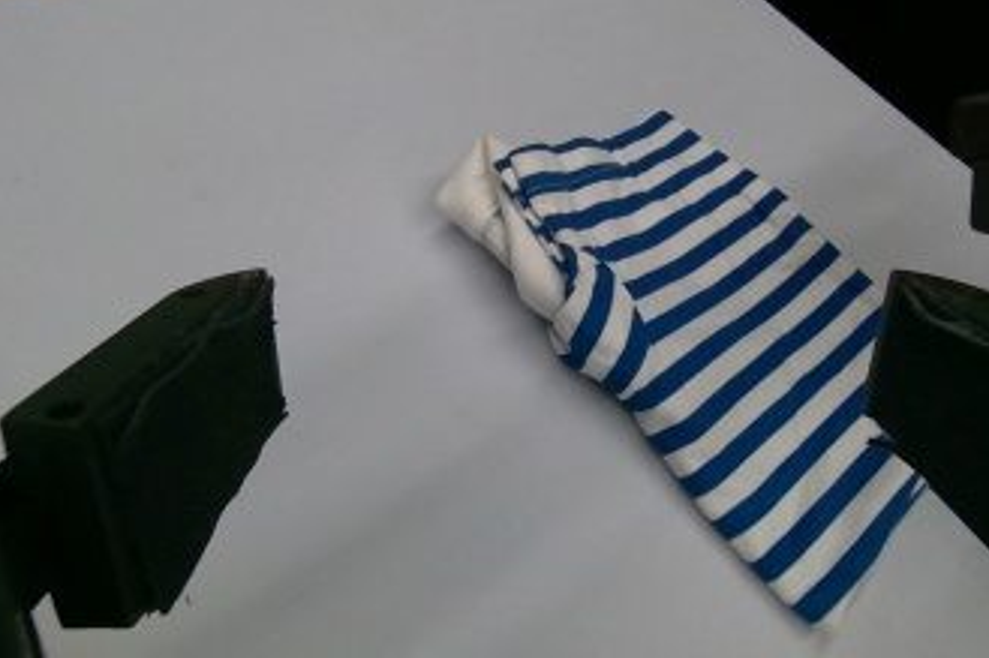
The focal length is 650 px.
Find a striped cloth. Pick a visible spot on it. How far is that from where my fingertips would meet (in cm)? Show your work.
Where the fingertips would meet: at (591, 335), depth ≈ 11.2 cm
Striped cloth: at (707, 304), depth ≈ 28.0 cm
Ahead = object depth - fingertip depth = 28.0 - 11.2 = 16.8 cm
Right of the fingertips ≈ 6.6 cm
Down from the fingertips ≈ -0.3 cm
Total distance = √(ahead² + right² + down²) = √(16.8² + 6.6² + (-0.3)²) = 18.1 cm
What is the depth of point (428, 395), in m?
0.239
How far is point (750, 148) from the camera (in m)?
0.383
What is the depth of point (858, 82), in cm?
47.0
